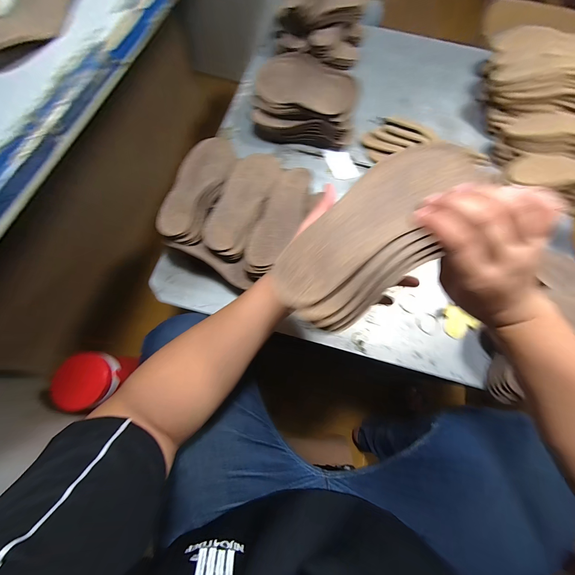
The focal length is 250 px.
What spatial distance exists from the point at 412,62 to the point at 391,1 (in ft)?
4.381

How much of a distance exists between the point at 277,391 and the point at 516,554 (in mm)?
668

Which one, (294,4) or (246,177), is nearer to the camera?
(246,177)

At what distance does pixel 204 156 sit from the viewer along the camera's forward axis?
52.3 cm

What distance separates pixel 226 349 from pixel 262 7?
1.579 meters

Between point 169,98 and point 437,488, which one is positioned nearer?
point 437,488

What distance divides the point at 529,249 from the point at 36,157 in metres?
0.480

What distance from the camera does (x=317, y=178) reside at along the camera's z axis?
0.590m

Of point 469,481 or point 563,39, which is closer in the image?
point 469,481

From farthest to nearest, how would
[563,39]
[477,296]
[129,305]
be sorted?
[129,305]
[563,39]
[477,296]

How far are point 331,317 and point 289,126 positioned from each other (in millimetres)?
547

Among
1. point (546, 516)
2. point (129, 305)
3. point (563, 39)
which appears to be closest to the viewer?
point (546, 516)

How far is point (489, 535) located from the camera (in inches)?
13.31

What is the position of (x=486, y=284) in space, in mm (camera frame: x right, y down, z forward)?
(186, -3, 235)

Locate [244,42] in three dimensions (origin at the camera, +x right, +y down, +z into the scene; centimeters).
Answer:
(-20.9, -117.9, 120.7)

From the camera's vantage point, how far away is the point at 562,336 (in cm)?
25.2

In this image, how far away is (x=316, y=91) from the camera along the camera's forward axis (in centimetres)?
54.2

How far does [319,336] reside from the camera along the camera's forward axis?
494 millimetres

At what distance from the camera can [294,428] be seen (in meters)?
0.886

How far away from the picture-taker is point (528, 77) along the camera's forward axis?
0.561 m

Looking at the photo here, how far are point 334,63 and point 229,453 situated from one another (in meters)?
0.954

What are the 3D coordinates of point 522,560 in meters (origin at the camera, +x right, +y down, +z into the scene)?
(0.297, 0.345, 0.317)

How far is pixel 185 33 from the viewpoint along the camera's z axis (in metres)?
1.069
